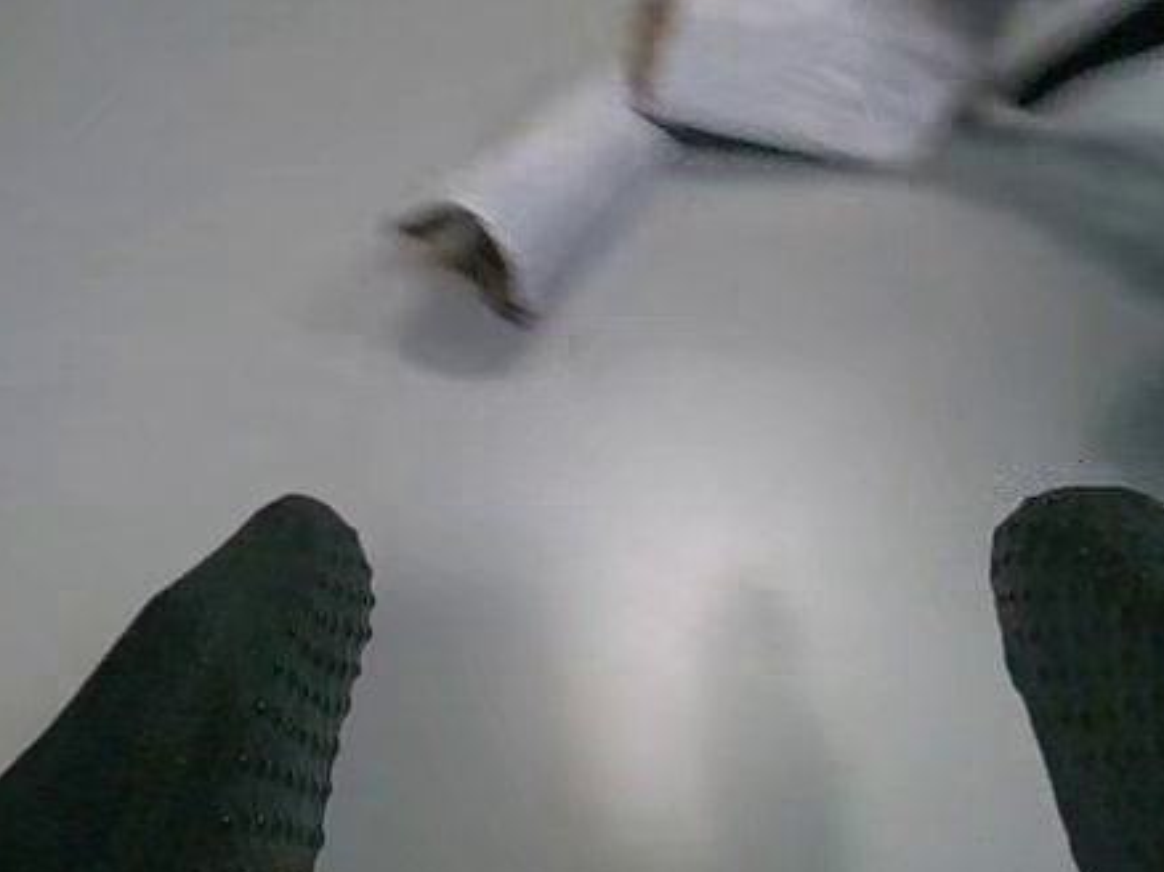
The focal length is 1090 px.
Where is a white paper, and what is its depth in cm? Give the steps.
Position in the image: (548, 195)
Edge pixels: (502, 142), (590, 248)
Apparent size = sqrt((590 - 502)^2 + (248 - 142)^2) = 138 px
Real size ≈ 3.5 cm
Depth = focal length * real size / apparent size = 1090 * 3.5 / 138 = 27.6 cm
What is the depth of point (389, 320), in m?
0.262
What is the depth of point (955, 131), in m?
0.295
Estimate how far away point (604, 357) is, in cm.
25.0
